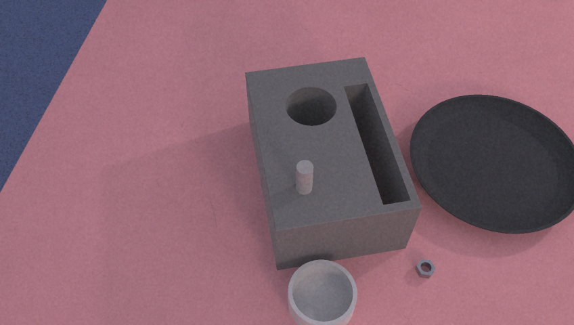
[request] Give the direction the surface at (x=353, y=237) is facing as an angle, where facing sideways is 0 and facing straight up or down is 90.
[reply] 0 degrees.
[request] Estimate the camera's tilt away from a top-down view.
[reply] 35 degrees.
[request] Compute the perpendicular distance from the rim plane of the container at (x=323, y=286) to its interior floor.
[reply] 0.6 inches.
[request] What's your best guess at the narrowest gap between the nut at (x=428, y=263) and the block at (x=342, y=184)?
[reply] 0.6 inches.
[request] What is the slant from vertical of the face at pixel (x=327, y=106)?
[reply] 0 degrees.
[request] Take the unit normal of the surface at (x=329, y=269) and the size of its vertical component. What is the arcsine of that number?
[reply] 1 degree.
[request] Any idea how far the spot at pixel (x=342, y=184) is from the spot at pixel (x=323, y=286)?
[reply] 3.2 inches.
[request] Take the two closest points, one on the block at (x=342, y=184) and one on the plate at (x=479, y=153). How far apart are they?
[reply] 1.0 inches.
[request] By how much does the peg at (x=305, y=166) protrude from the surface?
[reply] 1.1 inches.
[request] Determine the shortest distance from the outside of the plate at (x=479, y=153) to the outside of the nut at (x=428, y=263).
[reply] 1.7 inches.
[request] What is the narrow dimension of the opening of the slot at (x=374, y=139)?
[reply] 0.8 inches.
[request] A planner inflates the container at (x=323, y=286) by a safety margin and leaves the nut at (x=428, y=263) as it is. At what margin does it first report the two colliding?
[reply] 2.2 inches.
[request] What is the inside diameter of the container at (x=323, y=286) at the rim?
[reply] 1.7 inches.
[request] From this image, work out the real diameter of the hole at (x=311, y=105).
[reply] 1.7 inches.
